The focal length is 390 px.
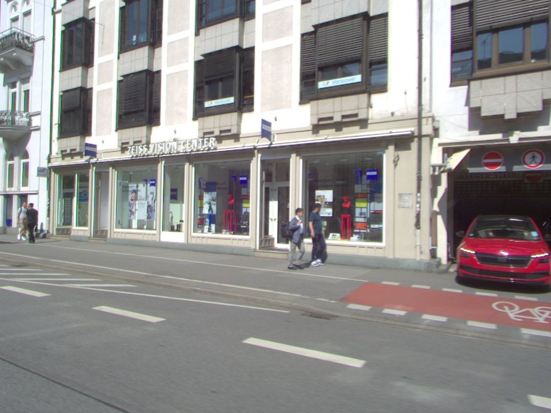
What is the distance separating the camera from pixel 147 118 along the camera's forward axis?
629 inches

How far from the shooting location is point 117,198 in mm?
16877

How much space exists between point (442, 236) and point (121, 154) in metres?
13.0

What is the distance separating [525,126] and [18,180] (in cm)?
2330

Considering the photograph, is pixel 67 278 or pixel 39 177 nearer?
pixel 67 278

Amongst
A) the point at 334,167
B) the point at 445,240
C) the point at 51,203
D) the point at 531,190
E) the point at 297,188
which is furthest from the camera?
the point at 51,203

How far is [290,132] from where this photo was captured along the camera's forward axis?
12.9 meters

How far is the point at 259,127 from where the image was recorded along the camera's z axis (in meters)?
13.5

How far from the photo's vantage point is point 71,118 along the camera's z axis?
743 inches

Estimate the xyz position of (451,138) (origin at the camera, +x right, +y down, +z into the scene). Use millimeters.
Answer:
(4852, -1826, 11243)

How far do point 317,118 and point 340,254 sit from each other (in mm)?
4092

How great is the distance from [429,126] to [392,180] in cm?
167

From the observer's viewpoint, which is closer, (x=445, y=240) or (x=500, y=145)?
(x=500, y=145)

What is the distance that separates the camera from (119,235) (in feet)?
54.6

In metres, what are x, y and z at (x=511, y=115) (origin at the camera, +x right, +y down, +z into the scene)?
(5.85, -2.20, 10.26)

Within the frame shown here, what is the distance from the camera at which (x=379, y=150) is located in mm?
11693

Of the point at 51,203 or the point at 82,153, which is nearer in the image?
the point at 82,153

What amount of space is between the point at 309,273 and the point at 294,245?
882mm

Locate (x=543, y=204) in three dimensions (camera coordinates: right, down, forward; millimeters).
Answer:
(10646, -89, 16575)

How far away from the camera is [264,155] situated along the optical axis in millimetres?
13369

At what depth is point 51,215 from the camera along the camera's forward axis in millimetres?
19116

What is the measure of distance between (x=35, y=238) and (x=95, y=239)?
2490 millimetres

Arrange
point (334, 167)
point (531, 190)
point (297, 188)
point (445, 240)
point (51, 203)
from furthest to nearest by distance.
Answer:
point (51, 203), point (334, 167), point (531, 190), point (297, 188), point (445, 240)
